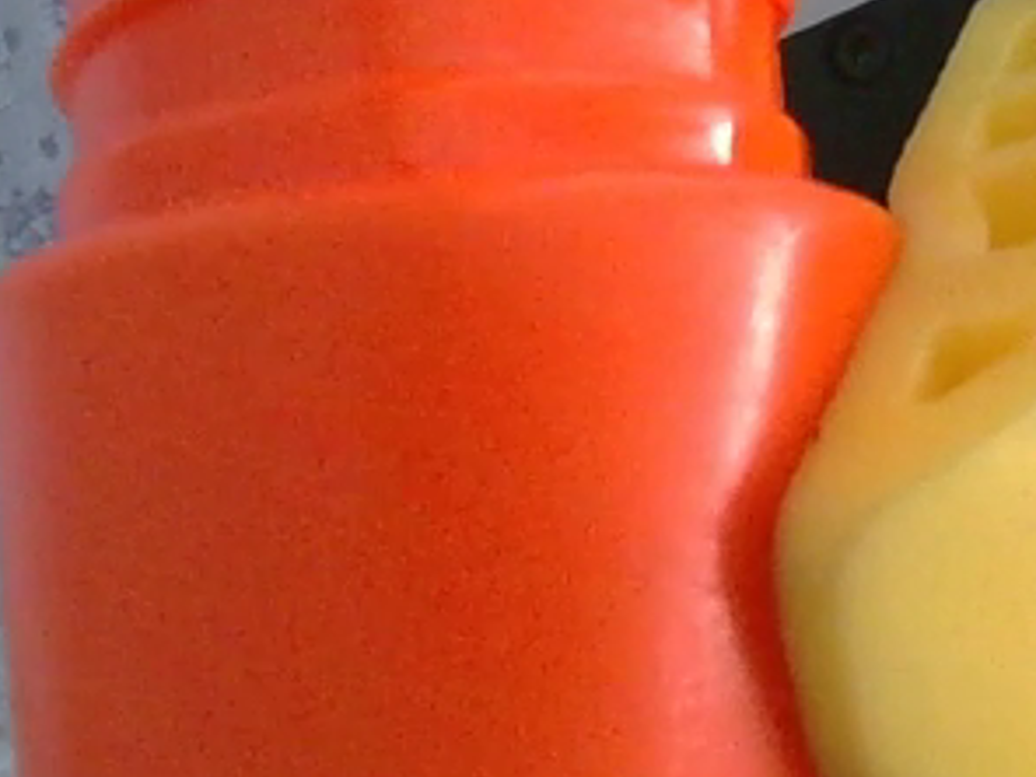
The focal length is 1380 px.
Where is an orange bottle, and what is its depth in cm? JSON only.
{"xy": [460, 701], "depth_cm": 5.9}
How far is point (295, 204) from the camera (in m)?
0.060
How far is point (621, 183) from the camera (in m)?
0.060
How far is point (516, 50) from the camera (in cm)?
6.3
